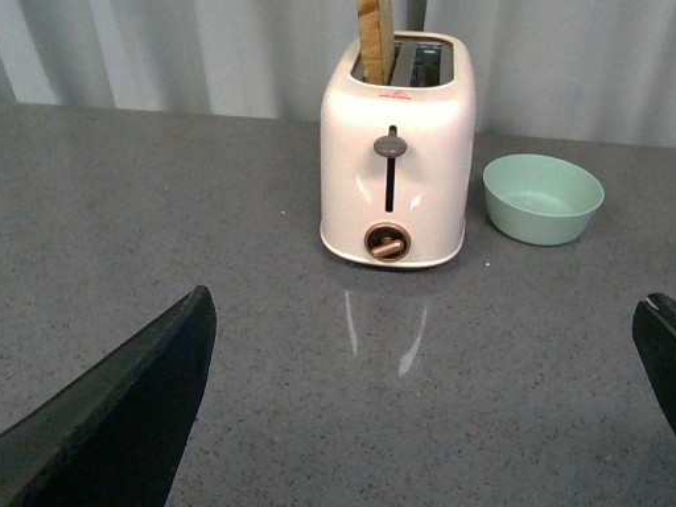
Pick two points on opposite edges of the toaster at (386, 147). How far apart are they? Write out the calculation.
Actual size ≈ 12.1 cm
Edge pixels: (322, 144), (472, 153)
Apparent size = √((472 - 322)² + (153 - 144)²) = 150 px
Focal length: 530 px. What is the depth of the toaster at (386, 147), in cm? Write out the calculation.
Depth = focal length × actual size / apparent size = 530 × 12.1 / 150 = 42.8 cm
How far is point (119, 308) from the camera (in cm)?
43.3
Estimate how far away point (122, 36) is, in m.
0.696
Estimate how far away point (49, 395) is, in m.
0.361
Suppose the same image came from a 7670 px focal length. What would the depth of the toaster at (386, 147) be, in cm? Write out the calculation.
Depth = focal length × actual size / apparent size = 7670 × 12.1 / 150 = 618.7 cm
